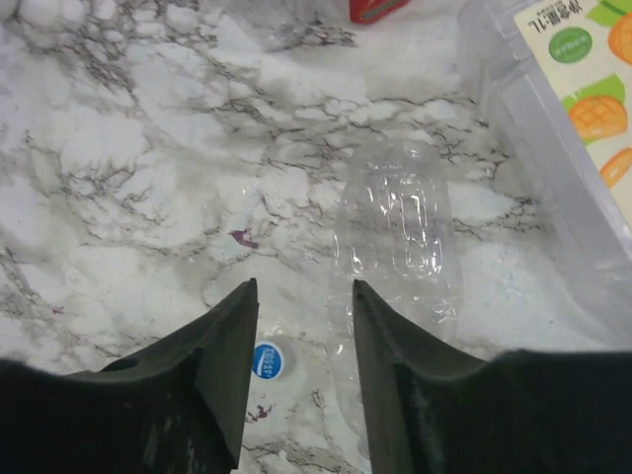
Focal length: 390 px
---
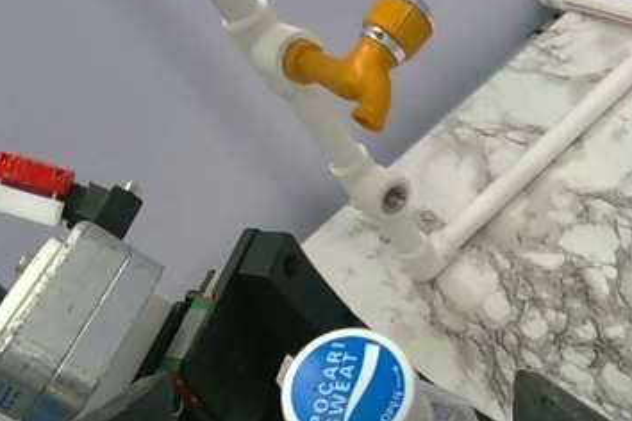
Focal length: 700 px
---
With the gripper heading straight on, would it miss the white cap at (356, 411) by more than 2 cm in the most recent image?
No
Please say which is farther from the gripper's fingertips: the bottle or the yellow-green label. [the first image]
The yellow-green label
